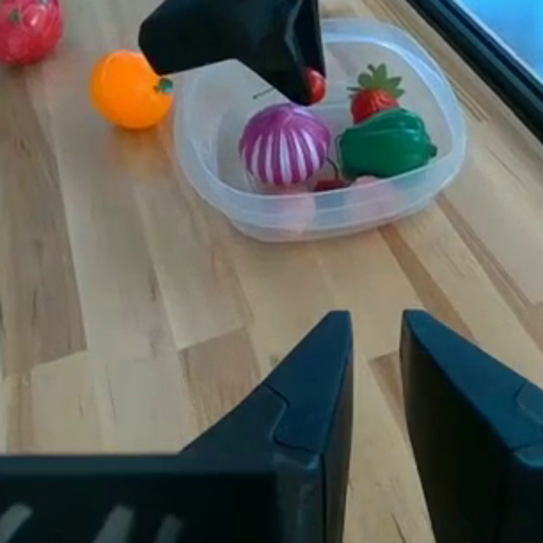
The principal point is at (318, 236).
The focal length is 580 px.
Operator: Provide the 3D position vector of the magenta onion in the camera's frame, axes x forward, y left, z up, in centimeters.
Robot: 34.8, 2.8, 5.8
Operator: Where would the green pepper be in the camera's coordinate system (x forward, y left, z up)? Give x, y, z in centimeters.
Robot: 34.6, -3.2, 5.5
